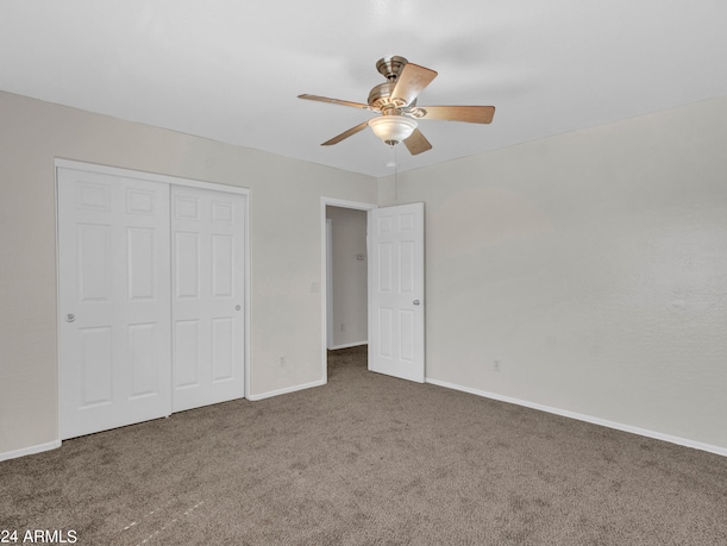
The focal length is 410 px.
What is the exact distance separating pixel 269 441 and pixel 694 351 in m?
3.16

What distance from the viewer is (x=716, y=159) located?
2924 mm

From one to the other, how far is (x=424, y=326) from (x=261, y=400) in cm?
193

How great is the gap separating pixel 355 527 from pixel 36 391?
2439 millimetres

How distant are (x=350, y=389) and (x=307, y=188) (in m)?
2.21

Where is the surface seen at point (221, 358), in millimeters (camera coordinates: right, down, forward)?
(-1359, 823, 3958)

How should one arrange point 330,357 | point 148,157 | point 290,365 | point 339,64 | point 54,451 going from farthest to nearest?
point 330,357, point 290,365, point 148,157, point 54,451, point 339,64

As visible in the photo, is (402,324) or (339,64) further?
(402,324)

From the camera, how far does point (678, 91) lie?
9.21 ft

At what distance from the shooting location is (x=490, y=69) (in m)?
2.50

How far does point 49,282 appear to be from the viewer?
9.65 ft

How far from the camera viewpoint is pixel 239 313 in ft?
13.3

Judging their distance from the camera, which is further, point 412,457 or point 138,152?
point 138,152

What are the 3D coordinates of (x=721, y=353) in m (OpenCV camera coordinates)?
(2.49, 0.56, 2.89)

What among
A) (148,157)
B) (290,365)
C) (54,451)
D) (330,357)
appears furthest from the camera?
(330,357)

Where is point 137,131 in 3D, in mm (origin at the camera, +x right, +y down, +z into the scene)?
(-1833, -1146, 3361)

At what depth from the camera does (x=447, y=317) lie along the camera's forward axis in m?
4.53

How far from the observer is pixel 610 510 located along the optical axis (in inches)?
86.5

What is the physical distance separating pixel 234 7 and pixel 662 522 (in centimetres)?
327

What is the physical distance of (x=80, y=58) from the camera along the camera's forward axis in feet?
7.80

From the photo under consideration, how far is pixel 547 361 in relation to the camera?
3.75 m

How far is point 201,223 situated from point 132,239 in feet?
2.02

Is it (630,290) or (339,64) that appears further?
(630,290)
